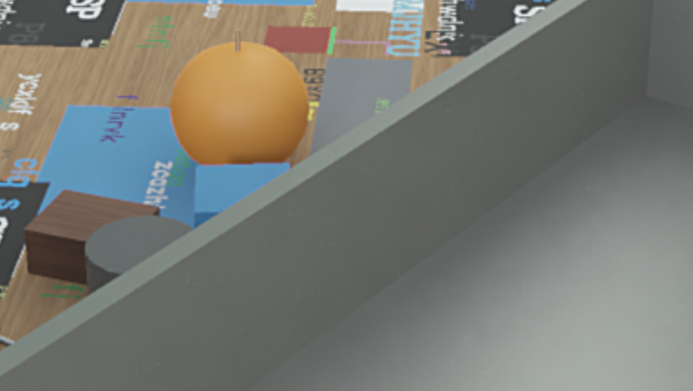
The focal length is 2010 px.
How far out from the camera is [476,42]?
101.4cm

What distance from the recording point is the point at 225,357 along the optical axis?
72.9cm

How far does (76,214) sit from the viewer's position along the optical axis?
0.824 meters

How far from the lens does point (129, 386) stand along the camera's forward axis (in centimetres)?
68.7

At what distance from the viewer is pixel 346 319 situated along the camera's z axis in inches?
31.03

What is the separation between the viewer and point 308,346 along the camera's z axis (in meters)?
0.772

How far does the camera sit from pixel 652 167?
35.19 inches

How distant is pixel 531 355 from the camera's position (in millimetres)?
766
